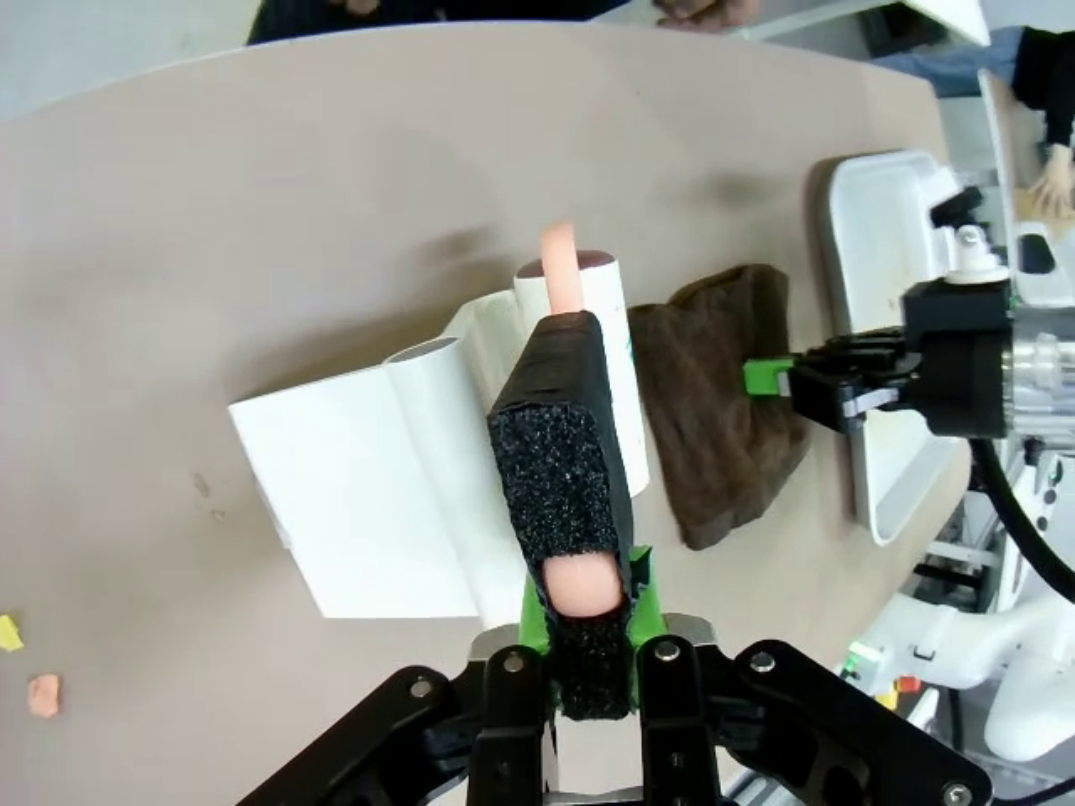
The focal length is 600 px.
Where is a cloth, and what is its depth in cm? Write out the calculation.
Position in the image: (729, 445)
Opposite edges: (704, 279), (745, 523)
Span in pixels = sqrt((745 - 704)**2 + (523 - 279)**2) = 247 px
Real span ~ 16.4 cm
Depth = focal length * real span / span in pixels = 600 * 16.4 / 247 = 39.8 cm
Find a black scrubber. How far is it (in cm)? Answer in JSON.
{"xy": [550, 418], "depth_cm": 9.4}
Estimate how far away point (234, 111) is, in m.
0.203
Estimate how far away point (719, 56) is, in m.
0.367
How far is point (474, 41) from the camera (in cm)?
26.0
